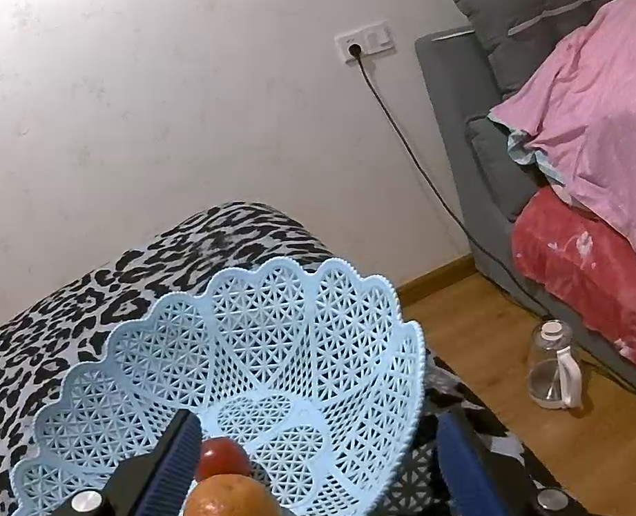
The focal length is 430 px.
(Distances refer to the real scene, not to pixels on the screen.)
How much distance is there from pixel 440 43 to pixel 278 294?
1.233m

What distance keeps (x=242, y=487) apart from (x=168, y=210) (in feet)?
3.918

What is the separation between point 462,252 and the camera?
4.984ft

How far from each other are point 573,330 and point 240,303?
3.539 feet

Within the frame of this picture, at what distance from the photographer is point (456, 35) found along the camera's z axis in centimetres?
117.2

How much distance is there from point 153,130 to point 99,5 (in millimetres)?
459

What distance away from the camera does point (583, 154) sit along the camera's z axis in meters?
0.857

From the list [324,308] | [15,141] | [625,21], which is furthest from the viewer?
[15,141]

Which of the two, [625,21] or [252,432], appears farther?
[625,21]

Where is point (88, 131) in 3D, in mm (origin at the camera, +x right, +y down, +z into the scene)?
(-681, -399, 1106)

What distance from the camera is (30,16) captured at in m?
0.935

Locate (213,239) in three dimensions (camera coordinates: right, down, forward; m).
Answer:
(-0.125, -0.023, 0.502)

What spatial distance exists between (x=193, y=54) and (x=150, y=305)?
0.991 m

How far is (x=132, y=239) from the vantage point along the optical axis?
1.233 metres

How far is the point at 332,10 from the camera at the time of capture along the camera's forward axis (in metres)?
1.170

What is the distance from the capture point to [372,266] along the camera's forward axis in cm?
145.0

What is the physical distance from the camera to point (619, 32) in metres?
0.817

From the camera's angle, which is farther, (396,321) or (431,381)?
(431,381)

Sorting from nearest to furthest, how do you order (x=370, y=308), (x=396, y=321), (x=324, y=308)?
(x=396, y=321) < (x=370, y=308) < (x=324, y=308)

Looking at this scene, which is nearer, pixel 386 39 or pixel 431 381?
pixel 431 381

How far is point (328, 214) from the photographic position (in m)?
1.361

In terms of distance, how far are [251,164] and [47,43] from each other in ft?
2.561

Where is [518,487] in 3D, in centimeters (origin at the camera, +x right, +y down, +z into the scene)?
(4.2, 4.6, 7.1)
